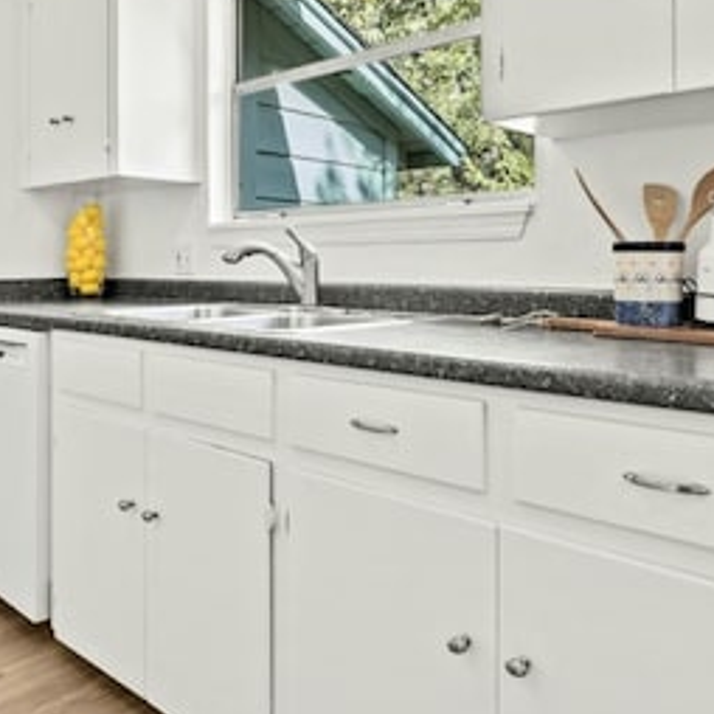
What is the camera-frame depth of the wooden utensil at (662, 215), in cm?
148.6
